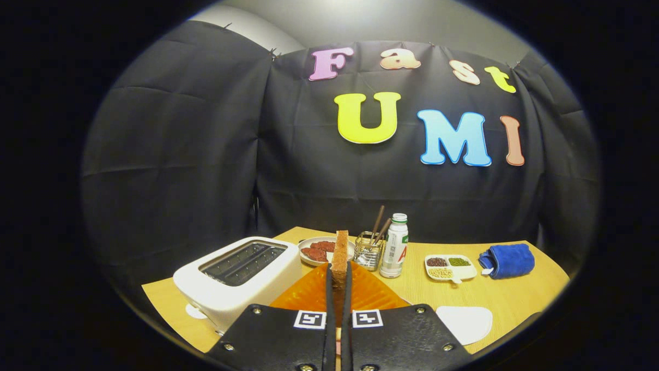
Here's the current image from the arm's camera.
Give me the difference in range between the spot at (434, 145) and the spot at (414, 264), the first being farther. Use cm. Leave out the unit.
19.6
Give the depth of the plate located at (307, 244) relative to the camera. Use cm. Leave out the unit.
60.6
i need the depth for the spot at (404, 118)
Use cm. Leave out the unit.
70.2
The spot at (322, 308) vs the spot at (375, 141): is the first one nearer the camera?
Yes.
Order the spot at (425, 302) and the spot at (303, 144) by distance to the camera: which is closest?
spot at (425, 302)
